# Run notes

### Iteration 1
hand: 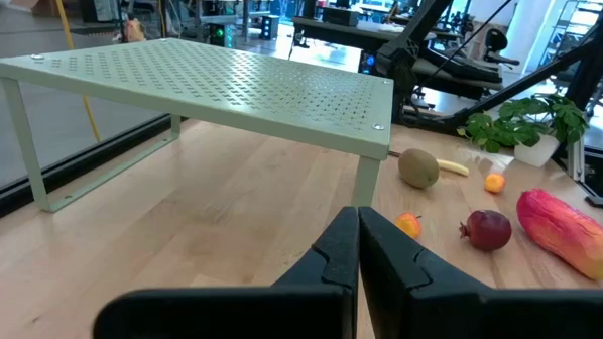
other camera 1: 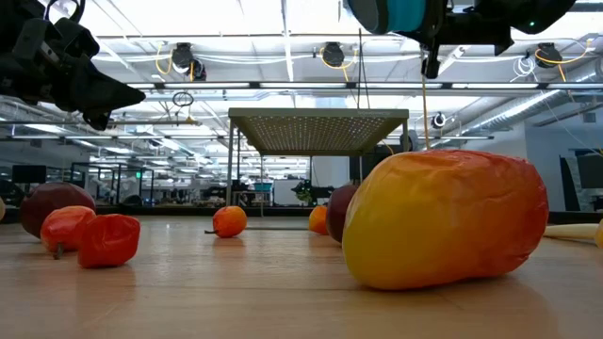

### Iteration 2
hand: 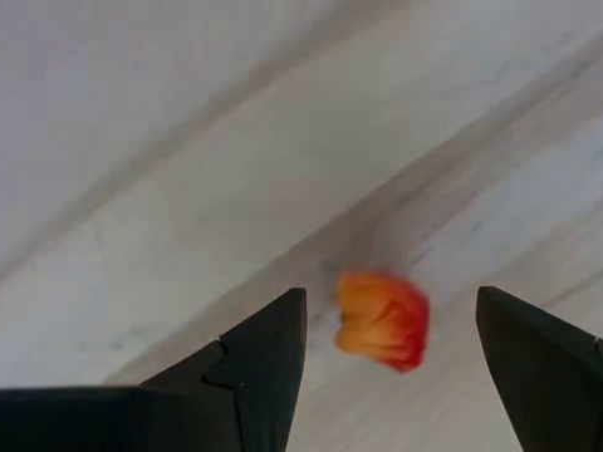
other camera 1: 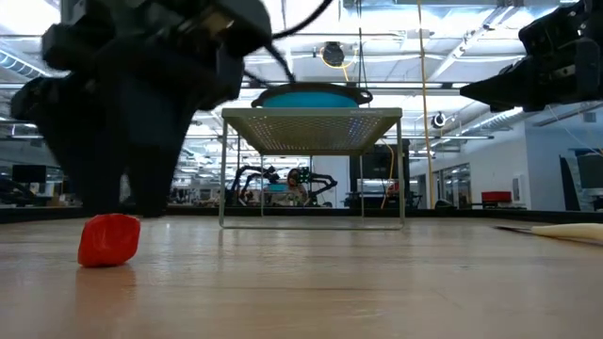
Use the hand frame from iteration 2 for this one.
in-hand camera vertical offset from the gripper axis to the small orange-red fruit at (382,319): Down by 0.8 cm.
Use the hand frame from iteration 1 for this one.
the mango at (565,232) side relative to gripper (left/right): Right.
